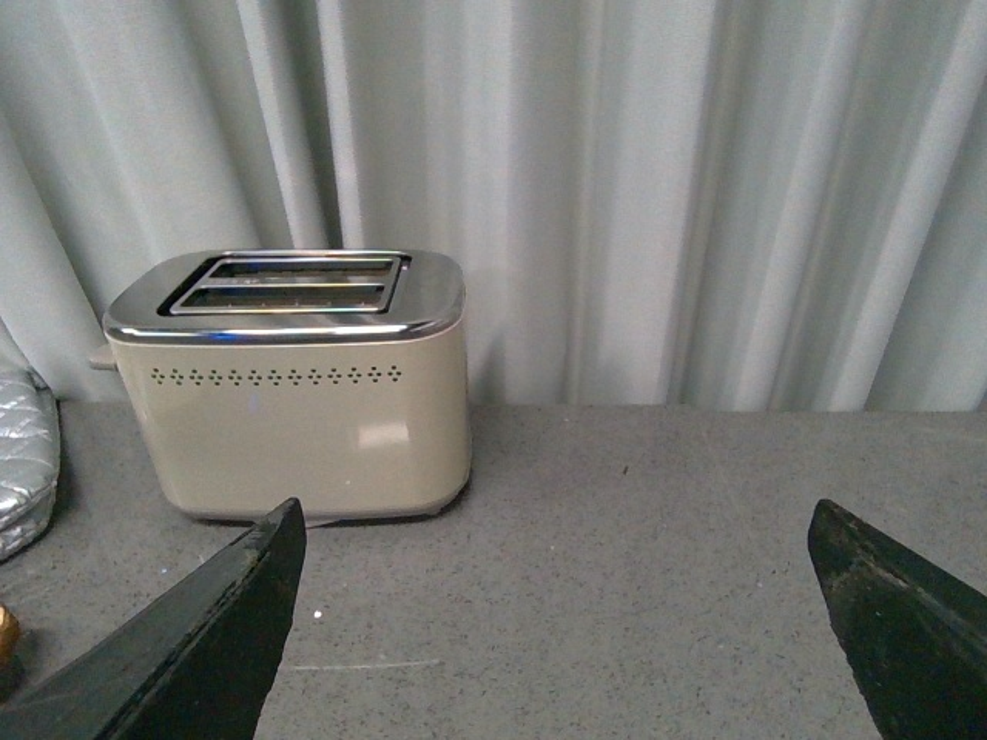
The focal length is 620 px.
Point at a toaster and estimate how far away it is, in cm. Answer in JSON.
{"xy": [299, 373], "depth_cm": 40.8}
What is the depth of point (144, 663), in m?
0.06
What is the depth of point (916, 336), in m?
0.62
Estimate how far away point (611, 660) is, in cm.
38.9
